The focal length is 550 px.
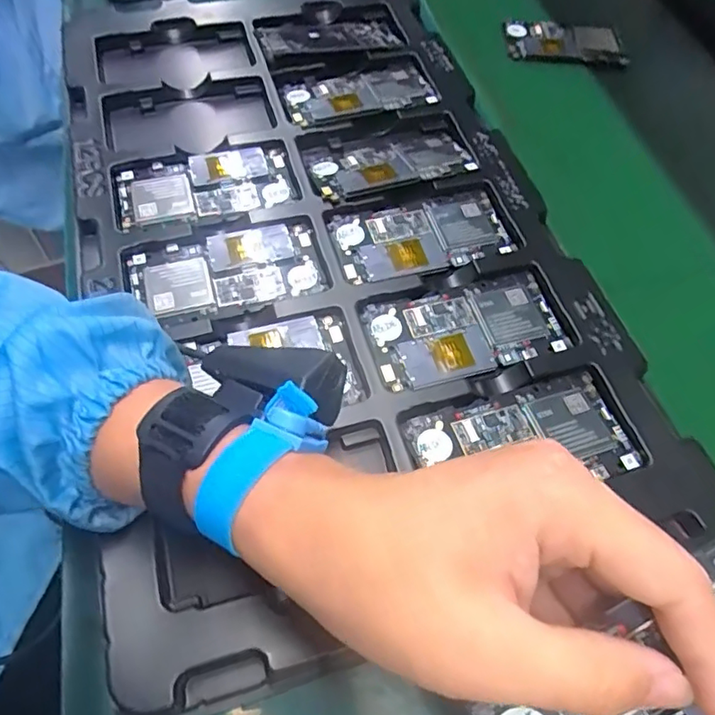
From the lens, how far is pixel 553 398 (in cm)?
34.0

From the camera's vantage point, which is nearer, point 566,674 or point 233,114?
point 566,674

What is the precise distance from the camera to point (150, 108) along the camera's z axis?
47.8 centimetres

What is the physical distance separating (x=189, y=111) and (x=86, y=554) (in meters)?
0.38

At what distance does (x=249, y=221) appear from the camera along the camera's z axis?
15.86 inches

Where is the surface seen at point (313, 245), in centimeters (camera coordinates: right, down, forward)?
(-3.2, -8.0, 39.8)

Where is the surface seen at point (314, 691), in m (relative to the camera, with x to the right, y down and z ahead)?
(-0.021, 0.162, 0.268)

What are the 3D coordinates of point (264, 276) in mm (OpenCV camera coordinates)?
(-64, -56, 382)

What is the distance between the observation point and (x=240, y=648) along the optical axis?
0.26 m

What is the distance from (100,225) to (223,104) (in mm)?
172

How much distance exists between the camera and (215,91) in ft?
1.60

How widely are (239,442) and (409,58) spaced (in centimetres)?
43.7

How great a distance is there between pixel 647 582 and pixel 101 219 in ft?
1.30

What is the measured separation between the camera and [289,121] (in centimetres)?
45.0

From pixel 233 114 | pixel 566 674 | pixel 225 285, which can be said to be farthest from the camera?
pixel 233 114

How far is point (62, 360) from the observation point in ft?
0.79

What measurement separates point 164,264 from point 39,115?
70.6cm

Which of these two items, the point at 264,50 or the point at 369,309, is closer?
the point at 369,309

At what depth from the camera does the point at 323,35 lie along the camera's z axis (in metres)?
0.52

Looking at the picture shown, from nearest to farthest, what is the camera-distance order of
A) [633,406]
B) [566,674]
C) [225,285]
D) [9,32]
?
[566,674] < [633,406] < [225,285] < [9,32]

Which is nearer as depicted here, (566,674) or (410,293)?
(566,674)

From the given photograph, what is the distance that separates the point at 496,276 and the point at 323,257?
123 mm

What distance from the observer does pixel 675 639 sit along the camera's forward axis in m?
0.16
